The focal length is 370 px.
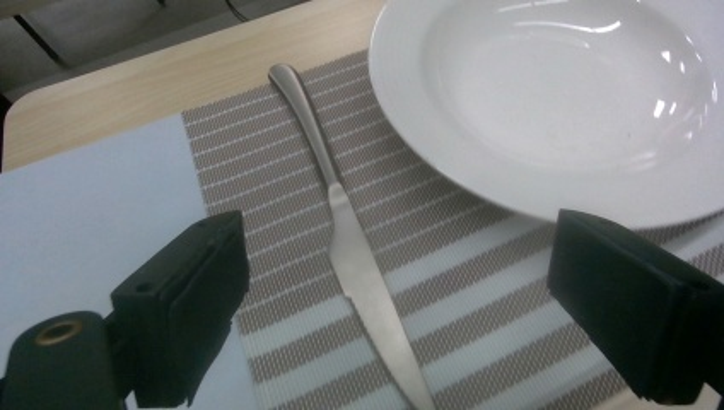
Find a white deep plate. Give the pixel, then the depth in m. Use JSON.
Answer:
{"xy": [555, 94], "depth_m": 0.221}

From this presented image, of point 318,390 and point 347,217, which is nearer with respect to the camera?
point 318,390

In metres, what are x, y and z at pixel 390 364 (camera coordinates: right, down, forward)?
(0.012, 0.070, 0.163)

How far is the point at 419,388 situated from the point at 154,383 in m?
0.123

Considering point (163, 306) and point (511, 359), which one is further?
point (511, 359)

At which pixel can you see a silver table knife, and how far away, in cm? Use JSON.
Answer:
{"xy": [359, 263], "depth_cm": 18.5}

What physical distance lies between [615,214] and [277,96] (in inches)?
7.81

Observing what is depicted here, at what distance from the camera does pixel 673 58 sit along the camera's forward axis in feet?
0.698

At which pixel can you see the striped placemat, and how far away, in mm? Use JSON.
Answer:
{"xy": [282, 212], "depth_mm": 202}

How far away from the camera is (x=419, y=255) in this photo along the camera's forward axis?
0.610 feet

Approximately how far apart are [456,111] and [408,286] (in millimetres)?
104

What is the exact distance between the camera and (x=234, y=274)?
3.35 inches

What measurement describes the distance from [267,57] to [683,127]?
27.0cm

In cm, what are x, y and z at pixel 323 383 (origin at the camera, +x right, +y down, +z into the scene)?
(-1.7, 7.8, 16.1)

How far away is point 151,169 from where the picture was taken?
0.220m

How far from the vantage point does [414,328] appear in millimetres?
170

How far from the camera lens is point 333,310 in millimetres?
176

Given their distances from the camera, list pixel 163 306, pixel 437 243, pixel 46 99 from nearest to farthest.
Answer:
pixel 163 306 → pixel 437 243 → pixel 46 99

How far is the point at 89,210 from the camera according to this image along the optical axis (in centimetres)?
20.9

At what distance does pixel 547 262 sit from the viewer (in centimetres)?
18.1
